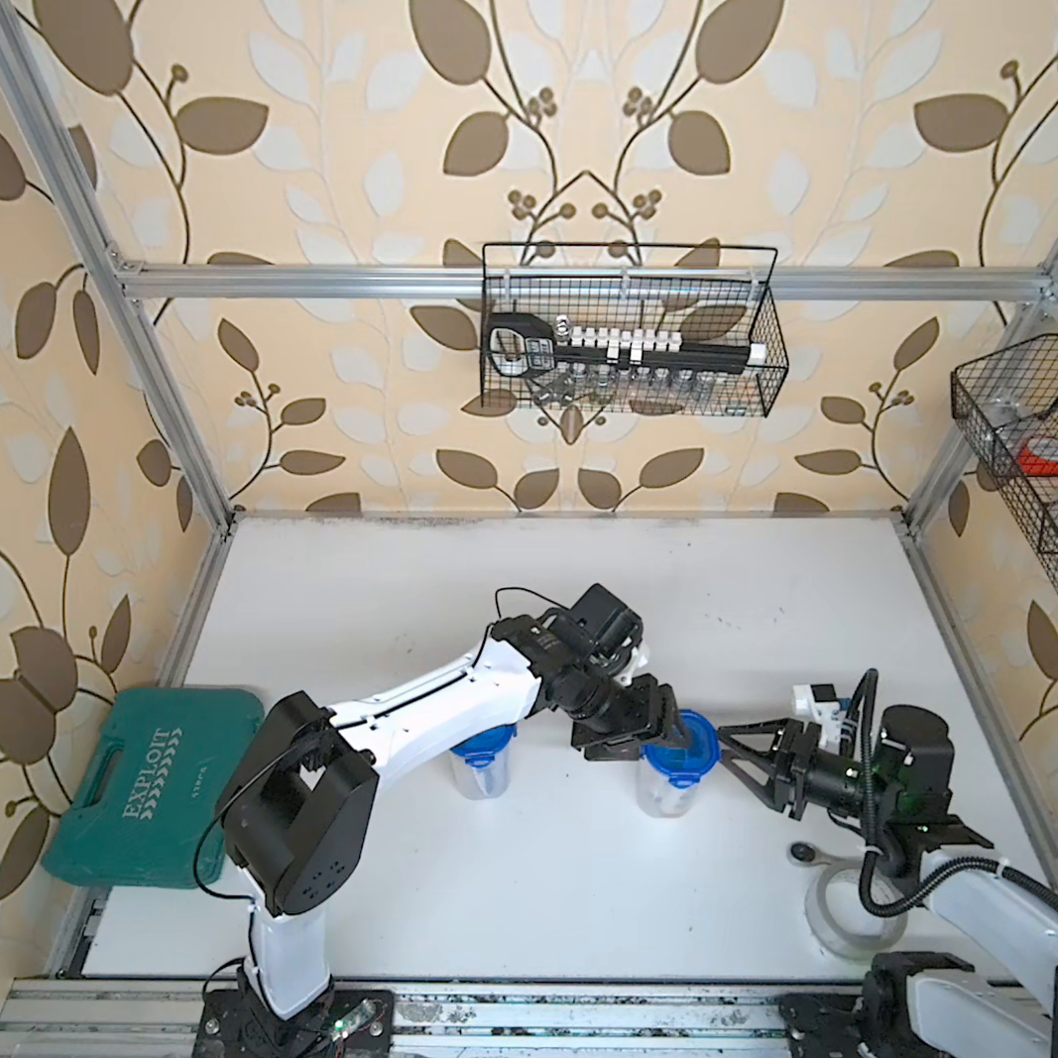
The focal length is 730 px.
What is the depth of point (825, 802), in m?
0.740
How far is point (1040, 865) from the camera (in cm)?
87.5
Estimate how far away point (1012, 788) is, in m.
0.937
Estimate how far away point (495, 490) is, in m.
1.227
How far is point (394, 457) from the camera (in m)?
1.175
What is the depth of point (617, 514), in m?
1.263
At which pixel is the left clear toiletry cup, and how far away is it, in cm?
(479, 782), 87.6 cm
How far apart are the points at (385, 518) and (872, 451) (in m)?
0.794
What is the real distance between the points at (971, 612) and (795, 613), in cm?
28.9
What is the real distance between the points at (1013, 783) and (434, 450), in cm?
93.8
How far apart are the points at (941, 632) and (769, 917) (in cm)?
54.2
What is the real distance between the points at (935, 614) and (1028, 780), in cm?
26.4
